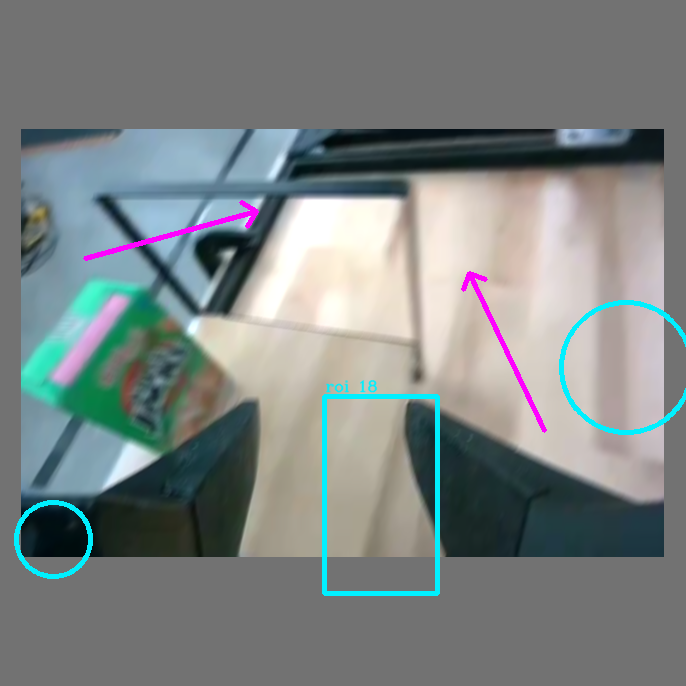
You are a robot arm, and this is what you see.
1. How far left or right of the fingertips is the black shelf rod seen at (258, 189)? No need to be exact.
Compared with the fingertips, the black shelf rod seen at (258, 189) sits off to the side by 3 cm left.
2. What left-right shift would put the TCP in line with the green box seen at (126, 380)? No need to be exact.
I need to move sideways to line up with the green box seen at (126, 380), and the move is 10 cm left.
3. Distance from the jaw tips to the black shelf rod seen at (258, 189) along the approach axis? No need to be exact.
Looking down the gripper's axis, the fingertips are behind the black shelf rod seen at (258, 189) by 11 cm.
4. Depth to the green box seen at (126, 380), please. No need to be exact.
The estimated depth of the green box seen at (126, 380) from the camera is 21 cm.
